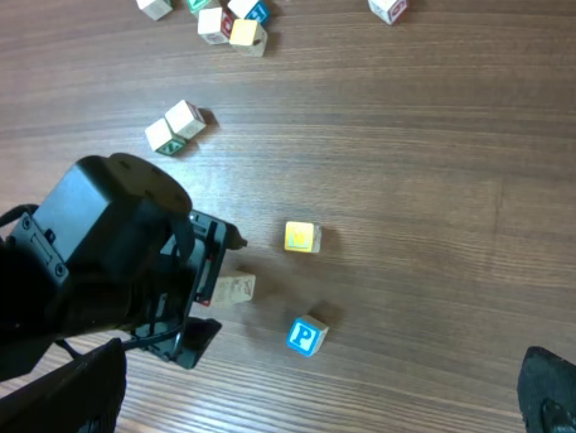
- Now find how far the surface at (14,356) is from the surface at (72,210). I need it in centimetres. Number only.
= 8.3
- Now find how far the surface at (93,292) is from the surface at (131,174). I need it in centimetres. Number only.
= 7.7
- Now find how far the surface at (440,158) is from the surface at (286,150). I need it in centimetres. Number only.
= 17.1
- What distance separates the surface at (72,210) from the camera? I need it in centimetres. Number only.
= 23.1
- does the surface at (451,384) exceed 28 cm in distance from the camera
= Yep.
